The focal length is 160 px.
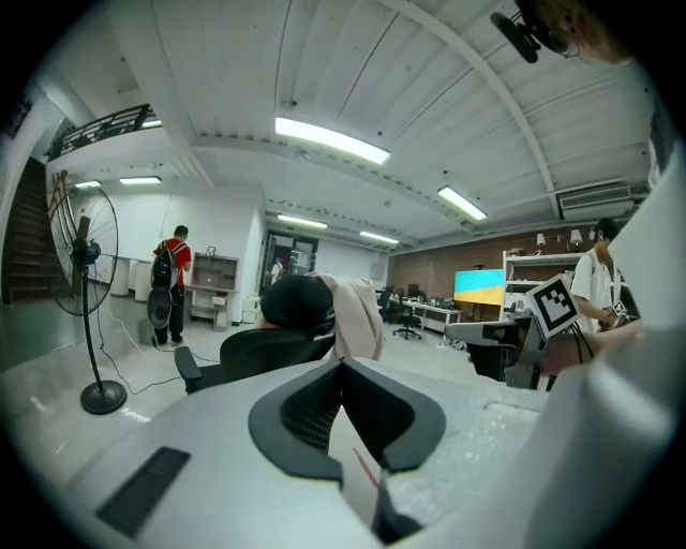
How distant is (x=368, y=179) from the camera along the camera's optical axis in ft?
7.661

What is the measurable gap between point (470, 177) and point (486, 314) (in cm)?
279.9

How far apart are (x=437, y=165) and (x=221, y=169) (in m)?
3.756

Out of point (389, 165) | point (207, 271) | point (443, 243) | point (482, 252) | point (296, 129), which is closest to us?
point (296, 129)

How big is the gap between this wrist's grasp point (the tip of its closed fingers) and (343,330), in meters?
0.247

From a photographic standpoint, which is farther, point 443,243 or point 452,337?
point 443,243

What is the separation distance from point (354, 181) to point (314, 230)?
2.364 m

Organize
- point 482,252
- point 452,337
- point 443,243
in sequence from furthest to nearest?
point 443,243 > point 482,252 > point 452,337

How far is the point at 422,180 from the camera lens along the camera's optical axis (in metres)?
2.327

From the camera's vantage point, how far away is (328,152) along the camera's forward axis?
203.1 cm

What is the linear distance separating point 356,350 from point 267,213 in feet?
16.326

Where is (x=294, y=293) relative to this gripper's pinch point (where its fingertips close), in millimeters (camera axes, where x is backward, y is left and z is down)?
(-268, 127, -9)

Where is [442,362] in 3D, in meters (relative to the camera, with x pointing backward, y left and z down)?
(-2.269, -1.641, 1.474)

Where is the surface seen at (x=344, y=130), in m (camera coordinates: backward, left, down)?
(-1.603, -0.009, -1.785)

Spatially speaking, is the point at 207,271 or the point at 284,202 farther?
the point at 284,202

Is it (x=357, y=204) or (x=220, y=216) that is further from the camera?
(x=357, y=204)

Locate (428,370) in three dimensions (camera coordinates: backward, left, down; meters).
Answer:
(-2.021, -1.238, 1.406)

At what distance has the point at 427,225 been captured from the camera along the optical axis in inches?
159.50

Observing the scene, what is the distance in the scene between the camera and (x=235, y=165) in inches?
89.56

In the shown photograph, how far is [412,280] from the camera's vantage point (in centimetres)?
507.0

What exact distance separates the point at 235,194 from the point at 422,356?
4775mm

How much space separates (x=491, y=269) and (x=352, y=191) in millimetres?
3393

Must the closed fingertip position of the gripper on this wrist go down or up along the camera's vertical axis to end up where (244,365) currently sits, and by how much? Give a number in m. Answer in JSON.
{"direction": "down", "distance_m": 0.172}

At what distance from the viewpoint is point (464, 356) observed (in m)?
2.546

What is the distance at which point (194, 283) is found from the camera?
2.463 m

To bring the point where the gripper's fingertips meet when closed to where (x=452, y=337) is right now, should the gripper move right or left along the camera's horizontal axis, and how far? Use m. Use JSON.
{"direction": "right", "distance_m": 0.152}

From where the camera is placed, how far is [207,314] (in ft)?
8.239
